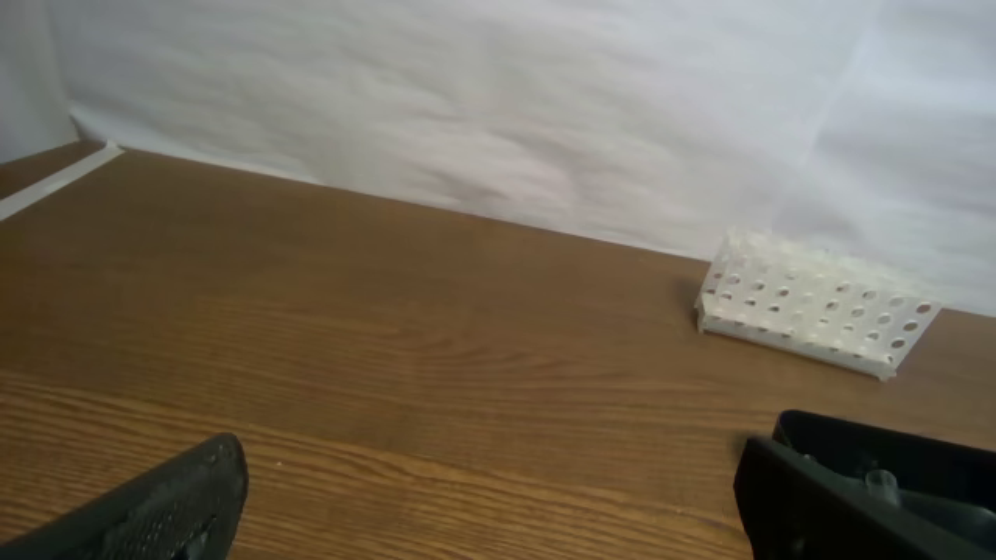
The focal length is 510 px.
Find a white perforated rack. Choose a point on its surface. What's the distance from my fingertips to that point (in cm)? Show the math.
Where the fingertips would meet: at (488, 467), depth ≈ 9.6 cm
White perforated rack: at (817, 304), depth ≈ 45.1 cm
Forward = object depth - fingertip depth = 45.1 - 9.6 = 35.5 cm
Right of the fingertips ≈ 29.8 cm
Down from the fingertips ≈ -1.5 cm
Total distance = √(forward² + right² + down²) = √(35.5² + 29.8² + (-1.5)²) = 46.4 cm
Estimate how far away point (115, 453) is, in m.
0.279
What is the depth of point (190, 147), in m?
0.639
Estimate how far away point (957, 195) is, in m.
0.569
